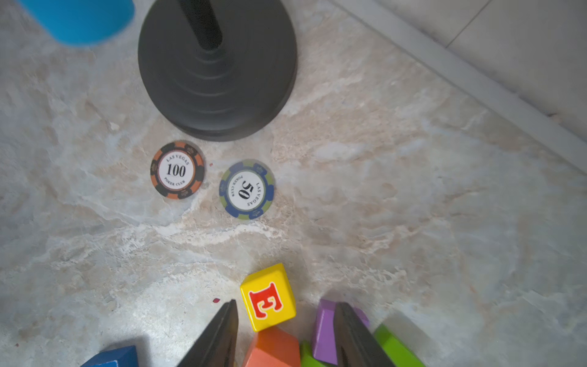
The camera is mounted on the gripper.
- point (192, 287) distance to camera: 15.4 centimetres
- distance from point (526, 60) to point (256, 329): 25.5 centimetres
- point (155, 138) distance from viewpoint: 16.4 centimetres
